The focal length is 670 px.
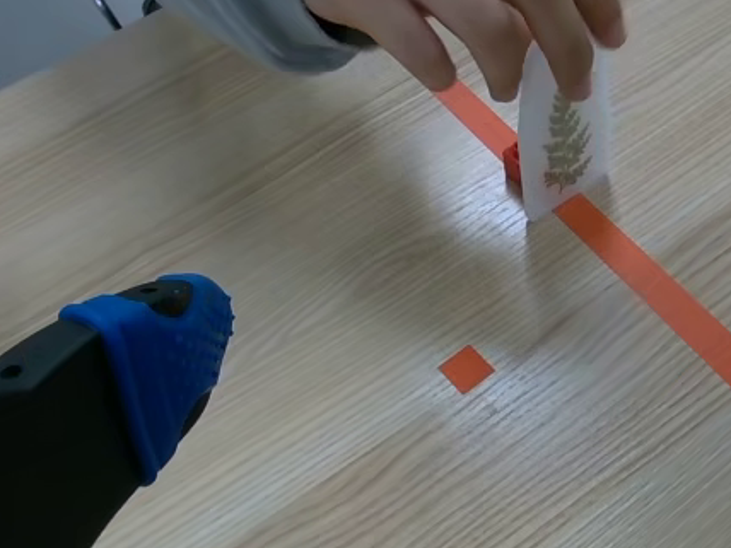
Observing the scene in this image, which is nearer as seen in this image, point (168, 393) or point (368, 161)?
point (168, 393)

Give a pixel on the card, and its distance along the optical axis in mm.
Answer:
(564, 134), 325 mm

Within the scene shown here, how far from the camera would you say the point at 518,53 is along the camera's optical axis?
258 mm

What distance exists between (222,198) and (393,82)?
0.443ft

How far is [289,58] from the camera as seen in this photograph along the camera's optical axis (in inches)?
12.78

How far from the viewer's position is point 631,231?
348 mm

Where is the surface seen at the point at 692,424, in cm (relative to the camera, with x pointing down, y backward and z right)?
(6.8, -28.9, 14.8)

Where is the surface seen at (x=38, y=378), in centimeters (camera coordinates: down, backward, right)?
(1.2, -7.9, -3.6)

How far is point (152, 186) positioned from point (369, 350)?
0.19 metres

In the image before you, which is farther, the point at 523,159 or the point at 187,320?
the point at 523,159

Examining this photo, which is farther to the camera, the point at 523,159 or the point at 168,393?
the point at 523,159

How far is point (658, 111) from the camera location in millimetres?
386

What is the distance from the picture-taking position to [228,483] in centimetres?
32.9

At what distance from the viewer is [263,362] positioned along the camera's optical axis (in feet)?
1.18

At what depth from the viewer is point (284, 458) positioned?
1.078 feet

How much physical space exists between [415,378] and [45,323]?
22.3cm

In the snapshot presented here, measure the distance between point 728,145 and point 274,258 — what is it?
0.27 meters

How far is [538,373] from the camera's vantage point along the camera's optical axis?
0.32 m
